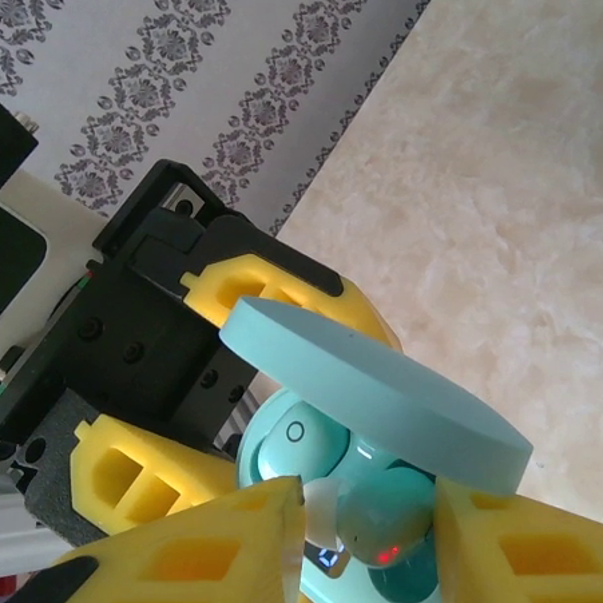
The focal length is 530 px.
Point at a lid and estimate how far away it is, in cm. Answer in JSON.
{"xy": [395, 403], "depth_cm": 8.2}
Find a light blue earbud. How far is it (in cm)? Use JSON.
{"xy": [385, 514], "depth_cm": 9.3}
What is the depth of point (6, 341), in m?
0.145
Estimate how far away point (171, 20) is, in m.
0.558
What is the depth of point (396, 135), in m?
0.598
